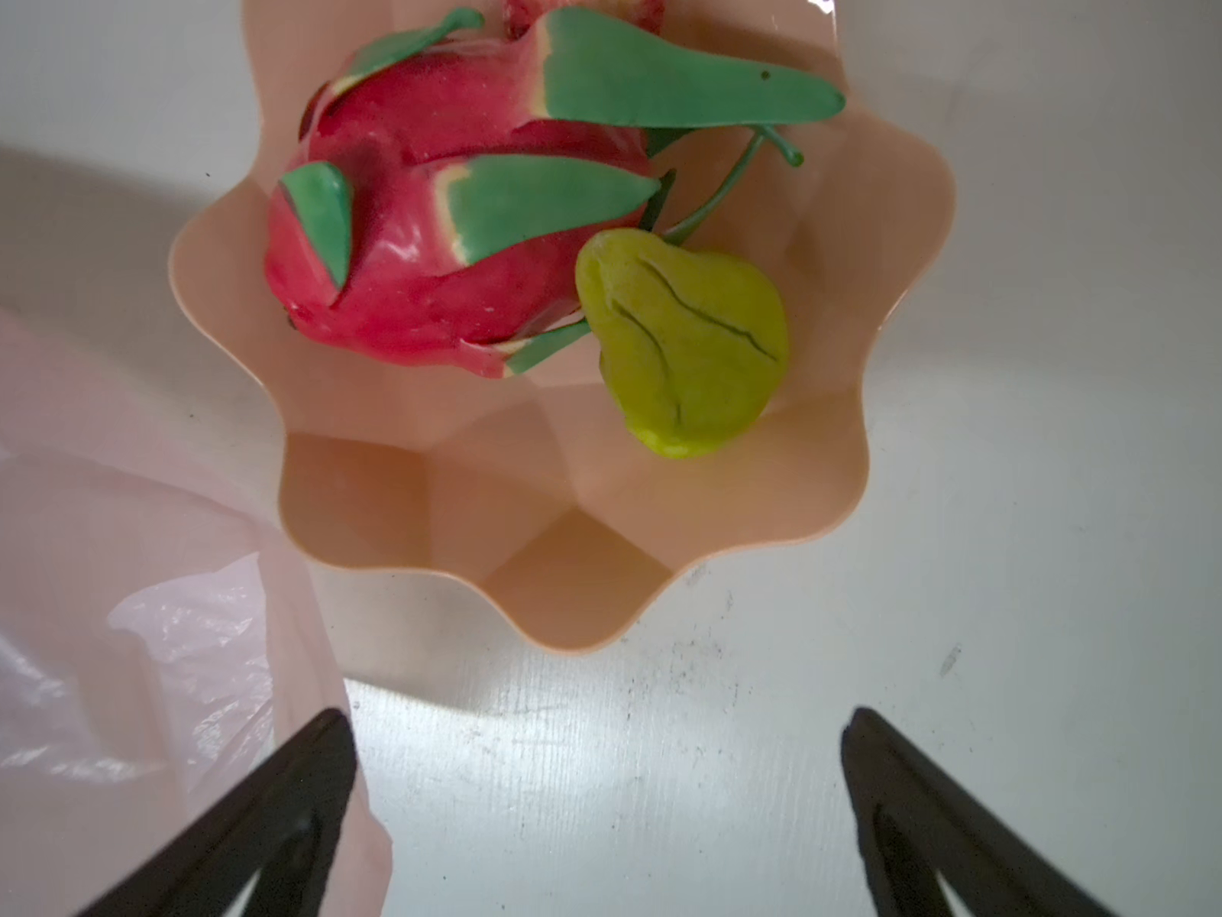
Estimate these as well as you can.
Input: Would the little green pear near (x=685, y=341) go between two walls 5 inches apart?
Output: yes
Input: Of the little green pear near (x=685, y=341) and the peach-coloured plate near (x=560, y=556), which has the smaller depth?
Output: the little green pear
Input: Can you estimate how far the fat dragon fruit near (x=431, y=261) is from the little green pear near (x=685, y=341)? No need to be exact.
Output: 3 inches
